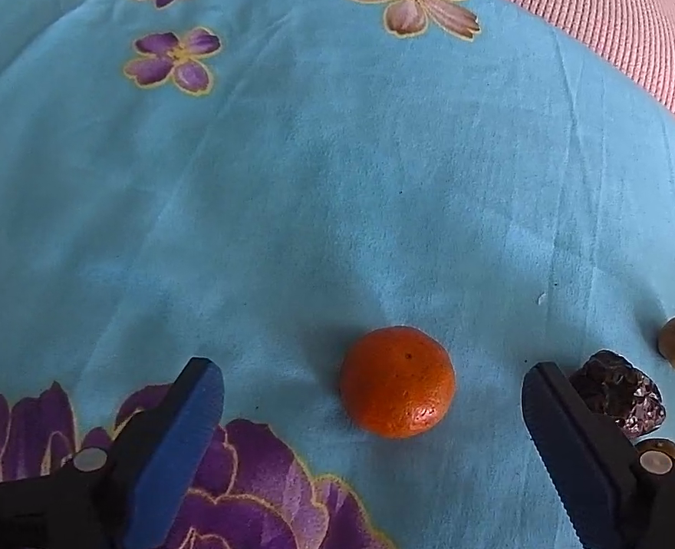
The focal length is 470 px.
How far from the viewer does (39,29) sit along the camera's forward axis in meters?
0.158

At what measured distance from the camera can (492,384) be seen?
16.0cm

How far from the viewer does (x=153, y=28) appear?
175 millimetres

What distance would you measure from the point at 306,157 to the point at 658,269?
0.611ft

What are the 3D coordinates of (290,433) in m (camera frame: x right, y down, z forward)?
(-0.015, 0.048, 0.137)

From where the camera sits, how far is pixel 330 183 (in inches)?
6.78

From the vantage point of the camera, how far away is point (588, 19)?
0.306 m

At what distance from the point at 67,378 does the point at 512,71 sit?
24.8cm

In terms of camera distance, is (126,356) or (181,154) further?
(181,154)

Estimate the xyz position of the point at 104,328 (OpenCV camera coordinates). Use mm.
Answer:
(-72, 18, 133)

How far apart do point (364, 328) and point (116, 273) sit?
3.29 inches

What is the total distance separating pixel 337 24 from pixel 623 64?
0.262 metres

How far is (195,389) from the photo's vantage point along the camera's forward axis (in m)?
0.093

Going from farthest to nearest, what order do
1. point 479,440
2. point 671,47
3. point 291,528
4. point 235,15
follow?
point 671,47 > point 235,15 > point 479,440 > point 291,528

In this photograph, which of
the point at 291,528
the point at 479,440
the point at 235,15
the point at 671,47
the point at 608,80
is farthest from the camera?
the point at 671,47

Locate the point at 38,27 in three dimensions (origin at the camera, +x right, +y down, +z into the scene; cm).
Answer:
(-13.7, -10.6, 15.8)

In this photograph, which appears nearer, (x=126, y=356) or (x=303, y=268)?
(x=126, y=356)

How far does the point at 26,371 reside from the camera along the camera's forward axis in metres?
0.119

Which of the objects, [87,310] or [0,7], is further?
[0,7]

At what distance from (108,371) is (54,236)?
0.049 m

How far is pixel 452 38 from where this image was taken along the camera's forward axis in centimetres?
22.3

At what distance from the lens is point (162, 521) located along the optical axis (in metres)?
0.069
